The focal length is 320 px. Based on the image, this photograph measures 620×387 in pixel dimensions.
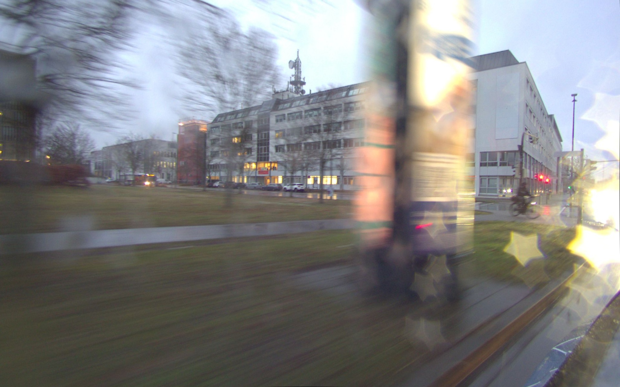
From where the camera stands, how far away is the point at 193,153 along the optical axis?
43.7m

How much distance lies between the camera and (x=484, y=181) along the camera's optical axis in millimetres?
48742

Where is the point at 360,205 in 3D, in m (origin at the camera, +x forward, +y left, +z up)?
(4.28, -0.73, -0.21)

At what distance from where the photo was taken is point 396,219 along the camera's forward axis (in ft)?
13.0

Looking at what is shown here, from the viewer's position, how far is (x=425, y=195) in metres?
3.91

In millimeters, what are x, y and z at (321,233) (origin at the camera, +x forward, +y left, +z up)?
(8259, -408, -1098)

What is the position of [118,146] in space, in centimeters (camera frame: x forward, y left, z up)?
(6702, 3927, 869)

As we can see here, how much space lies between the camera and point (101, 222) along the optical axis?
29.2 feet

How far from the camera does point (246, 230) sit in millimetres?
8369

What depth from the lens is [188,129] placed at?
1578 cm

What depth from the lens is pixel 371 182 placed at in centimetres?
433

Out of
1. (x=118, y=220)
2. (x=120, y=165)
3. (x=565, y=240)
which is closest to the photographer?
(x=565, y=240)

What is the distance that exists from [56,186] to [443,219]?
30.3 m

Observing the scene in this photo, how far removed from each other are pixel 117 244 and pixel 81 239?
111 cm

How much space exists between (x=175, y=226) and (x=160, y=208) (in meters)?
7.98

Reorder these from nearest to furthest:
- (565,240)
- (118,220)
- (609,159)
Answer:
(565,240)
(118,220)
(609,159)

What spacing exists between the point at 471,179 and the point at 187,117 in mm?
51162

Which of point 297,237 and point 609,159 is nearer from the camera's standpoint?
point 297,237

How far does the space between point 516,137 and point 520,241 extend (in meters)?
45.9

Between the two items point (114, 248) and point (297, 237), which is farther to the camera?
point (297, 237)

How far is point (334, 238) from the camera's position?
7.27m

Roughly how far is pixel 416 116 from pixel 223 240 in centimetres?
490

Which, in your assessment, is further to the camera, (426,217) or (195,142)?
(195,142)
